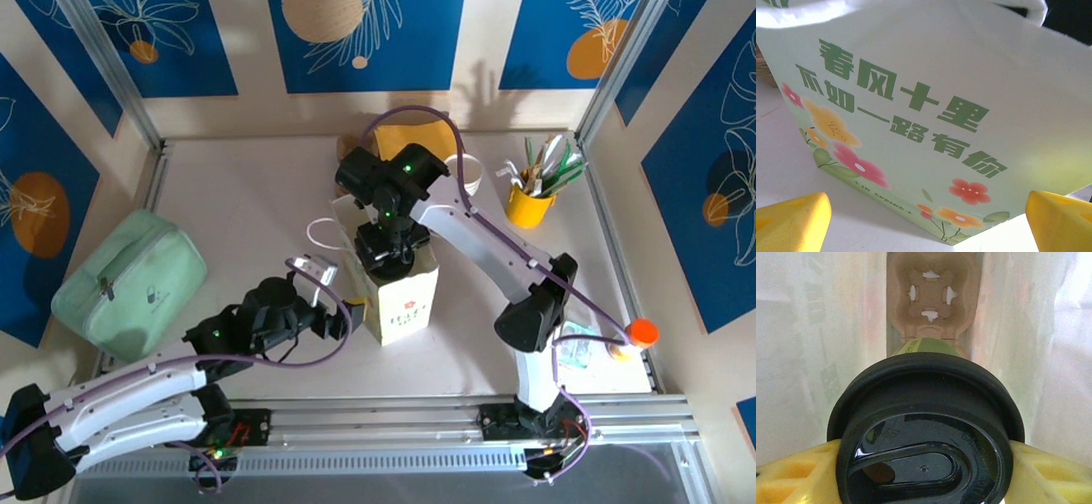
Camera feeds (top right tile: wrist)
[request] What's the camera's distance to the point at column 867, row 198 (inches)? Number only.
[reply] 10.4
[request] What's the camera's distance to the point at column 823, row 211 (inches)? Number only.
[reply] 3.5
[request] What's the camera's distance to the point at column 932, row 227 (inches)? Number only.
[reply] 9.1
[request] What's the camera's distance to the point at column 1027, row 27 (inches)? Number only.
[reply] 2.4
[request] What's the camera's distance to the point at column 901, row 222 (inches)? Number only.
[reply] 10.0
